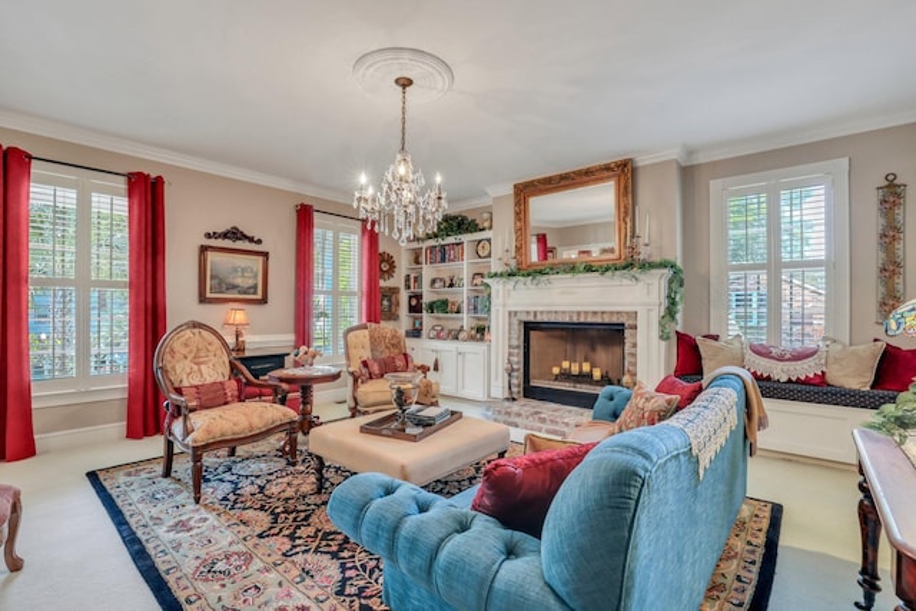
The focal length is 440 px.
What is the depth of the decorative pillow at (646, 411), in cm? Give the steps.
Edges: (642, 384), (616, 433)
Real size ≈ 26.7 cm
Apparent size = √((642 − 616)² + (433 − 384)²) = 55 px
Distance from the camera = focal length × real size ÷ apparent size = 440 × 26.7 ÷ 55 = 213.6 cm
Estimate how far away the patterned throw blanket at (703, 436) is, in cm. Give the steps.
Edges: (727, 387), (699, 478)
Real size ≈ 32.2 cm
Apparent size = √((727 − 699)² + (478 − 387)²) = 95 px
Distance from the camera = focal length × real size ÷ apparent size = 440 × 32.2 ÷ 95 = 149.1 cm
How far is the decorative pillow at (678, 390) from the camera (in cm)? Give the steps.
Edges: (665, 376), (693, 401)
Real size ≈ 19.3 cm
Apparent size = √((693 − 665)² + (401 − 376)²) = 38 px
Distance from the camera = focal length × real size ÷ apparent size = 440 × 19.3 ÷ 38 = 223.5 cm
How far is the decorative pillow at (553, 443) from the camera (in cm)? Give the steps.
Edges: (523, 451), (577, 442)
Real size ≈ 22.1 cm
Apparent size = √((577 − 523)² + (451 − 442)²) = 55 px
Distance from the camera = focal length × real size ÷ apparent size = 440 × 22.1 ÷ 55 = 176.8 cm
